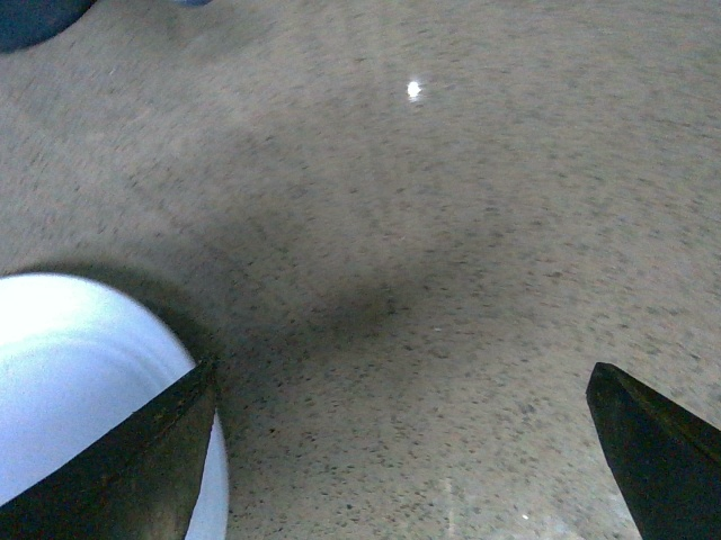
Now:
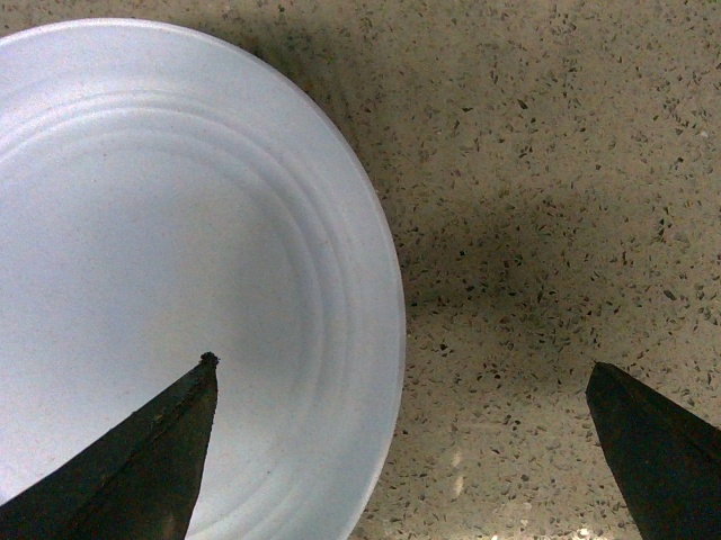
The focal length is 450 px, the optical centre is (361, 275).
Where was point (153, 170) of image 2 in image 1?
[50, 369]
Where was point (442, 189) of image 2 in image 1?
[246, 324]
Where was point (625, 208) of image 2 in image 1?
[362, 303]
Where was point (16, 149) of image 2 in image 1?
out of view
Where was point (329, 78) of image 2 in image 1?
[159, 271]
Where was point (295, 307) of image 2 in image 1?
hidden
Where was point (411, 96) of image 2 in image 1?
[214, 268]
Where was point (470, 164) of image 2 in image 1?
[260, 303]
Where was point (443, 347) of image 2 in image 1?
[270, 430]
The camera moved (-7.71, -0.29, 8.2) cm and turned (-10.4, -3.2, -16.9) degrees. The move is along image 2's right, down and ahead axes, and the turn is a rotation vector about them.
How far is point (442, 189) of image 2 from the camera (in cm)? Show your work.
In image 1: (246, 324)
Lens distortion: small
Without the rotation = (246, 324) rotated by (10.4, 3.2, 16.9) degrees = (275, 212)
Parallax in x = 275 - 442 = -167 px
Pixels from centre = 275 - 361 = -86 px
Depth = (focal length × move right - pixels from centre × move ahead) / parallax = (450 × (-7.71) - (-86) × 8.2) / (-167) = (-3469.5 - (-705.2)) / (-167) = -2764.3 / (-167) = 16.6 cm
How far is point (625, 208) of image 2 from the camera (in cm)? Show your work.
In image 1: (362, 303)
Lens distortion: small
Without the rotation = (362, 303) rotated by (10.4, 3.2, 16.9) degrees = (391, 225)
Parallax in x = 391 - 625 = -234 px
Pixels from centre = 391 - 361 = 30 px
Depth = (focal length × move right - pixels from centre × move ahead) / parallax = (450 × (-7.71) - 30 × 8.2) / (-234) = (-3469.5 - 246) / (-234) = -3715.5 / (-234) = 15.9 cm
